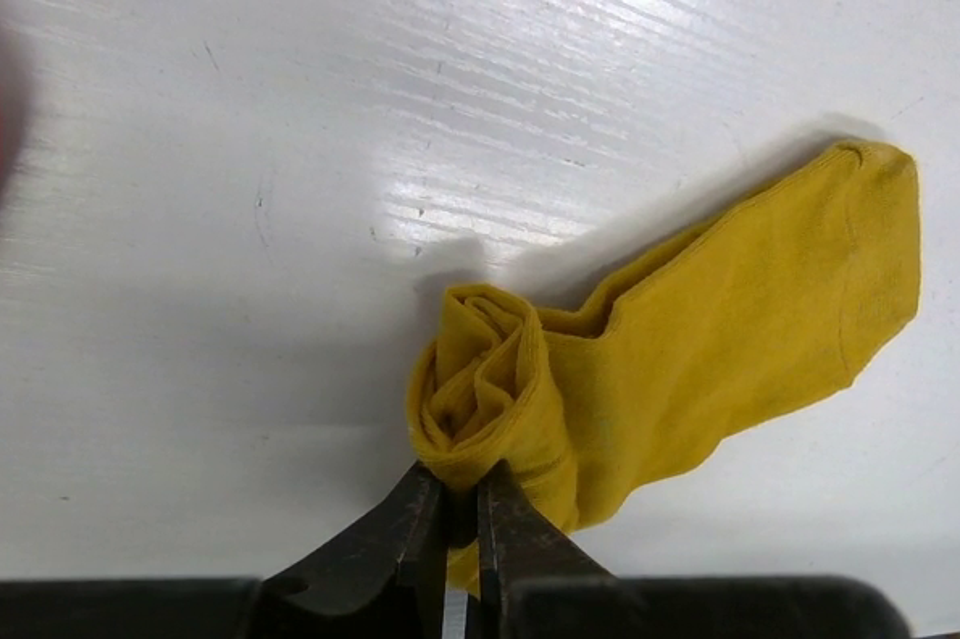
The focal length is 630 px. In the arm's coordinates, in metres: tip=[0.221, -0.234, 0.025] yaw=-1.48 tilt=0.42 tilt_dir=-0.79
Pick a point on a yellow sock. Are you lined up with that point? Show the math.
Yellow sock: pixel (739, 321)
Where the gripper would land: (463, 465)
Gap right in the picture ~ 0.080 m
Gap up in the picture ~ 0.018 m
Picture right, in the arm's axes = (cos(yaw), sin(yaw)) = (cos(-1.48), sin(-1.48)) = (0.091, -0.996)
Picture up, in the arm's axes = (-sin(yaw), cos(yaw)) = (0.996, 0.091)
Move = gap right * picture right + gap up * picture up = 0.080 * (0.091, -0.996) + 0.018 * (0.996, 0.091) = (0.025, -0.078) m
Target = tip + move = (0.221, -0.234) + (0.025, -0.078) = (0.246, -0.312) m
Length of the move = sqrt(0.025**2 + (-0.078)**2) = 0.082 m
Lined up (within 0.02 m)? 0.082 >= 0.02, so no
